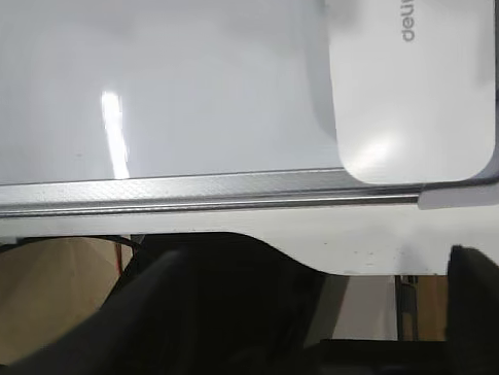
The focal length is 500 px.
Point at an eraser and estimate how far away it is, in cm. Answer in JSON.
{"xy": [413, 62], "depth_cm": 18.6}
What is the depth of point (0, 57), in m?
0.254
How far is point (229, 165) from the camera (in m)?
0.243
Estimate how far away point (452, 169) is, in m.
0.198
